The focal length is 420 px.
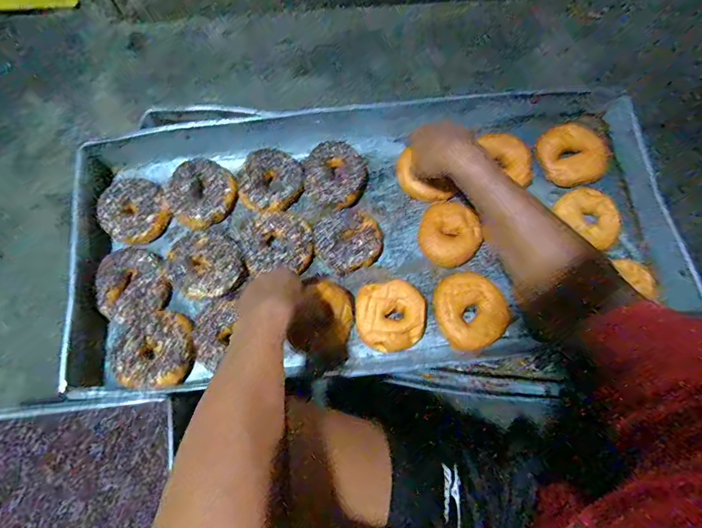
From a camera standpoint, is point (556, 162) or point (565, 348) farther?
point (556, 162)

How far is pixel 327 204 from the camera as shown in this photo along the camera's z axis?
629 mm

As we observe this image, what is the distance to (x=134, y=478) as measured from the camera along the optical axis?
416 mm

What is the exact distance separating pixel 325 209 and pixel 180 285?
232 millimetres

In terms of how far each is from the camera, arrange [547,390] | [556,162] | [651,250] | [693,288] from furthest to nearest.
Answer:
1. [556,162]
2. [651,250]
3. [693,288]
4. [547,390]

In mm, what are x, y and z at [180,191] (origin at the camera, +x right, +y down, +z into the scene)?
(-253, -107, 628)

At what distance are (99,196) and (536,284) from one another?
610 millimetres

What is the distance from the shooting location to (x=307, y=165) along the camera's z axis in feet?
2.110

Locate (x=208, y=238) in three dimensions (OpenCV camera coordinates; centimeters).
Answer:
(-20.5, -3.7, 60.9)

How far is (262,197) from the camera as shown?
0.625 m

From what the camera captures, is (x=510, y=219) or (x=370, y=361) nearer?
(x=510, y=219)

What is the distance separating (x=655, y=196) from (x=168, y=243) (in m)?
0.712

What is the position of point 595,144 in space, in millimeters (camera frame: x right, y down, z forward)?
(380, -186, 667)

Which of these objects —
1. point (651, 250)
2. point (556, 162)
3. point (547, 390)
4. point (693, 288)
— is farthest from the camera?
point (556, 162)

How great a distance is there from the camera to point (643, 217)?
2.085 ft

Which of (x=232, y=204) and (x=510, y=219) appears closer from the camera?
(x=510, y=219)

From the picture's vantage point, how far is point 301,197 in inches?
25.01

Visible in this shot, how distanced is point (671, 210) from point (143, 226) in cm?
74.6

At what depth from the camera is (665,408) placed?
1.409 ft

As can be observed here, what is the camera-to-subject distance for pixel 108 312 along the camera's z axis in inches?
22.55

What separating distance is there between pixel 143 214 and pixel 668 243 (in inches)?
29.62

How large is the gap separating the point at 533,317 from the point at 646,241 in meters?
0.259

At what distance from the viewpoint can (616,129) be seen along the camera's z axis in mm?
643
